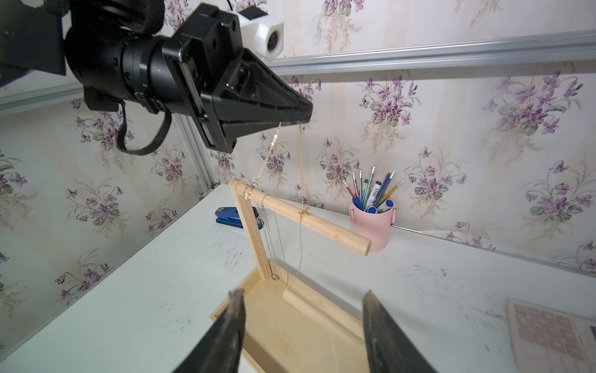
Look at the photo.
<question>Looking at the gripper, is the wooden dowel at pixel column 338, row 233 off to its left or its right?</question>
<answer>That's right.</answer>
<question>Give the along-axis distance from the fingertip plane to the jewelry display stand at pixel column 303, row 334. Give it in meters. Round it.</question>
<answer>0.17 meters in the pointing direction.</answer>
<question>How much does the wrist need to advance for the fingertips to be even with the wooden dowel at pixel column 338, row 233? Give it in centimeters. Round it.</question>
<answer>About 13 centimeters along the axis.</answer>
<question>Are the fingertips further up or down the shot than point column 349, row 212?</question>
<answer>The fingertips are further down in the shot.</answer>
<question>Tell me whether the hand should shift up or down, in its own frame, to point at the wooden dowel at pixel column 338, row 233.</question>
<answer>It's down.</answer>
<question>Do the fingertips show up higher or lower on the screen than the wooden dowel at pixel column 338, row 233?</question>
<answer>In the picture, the fingertips appear lower than the wooden dowel at pixel column 338, row 233.</answer>
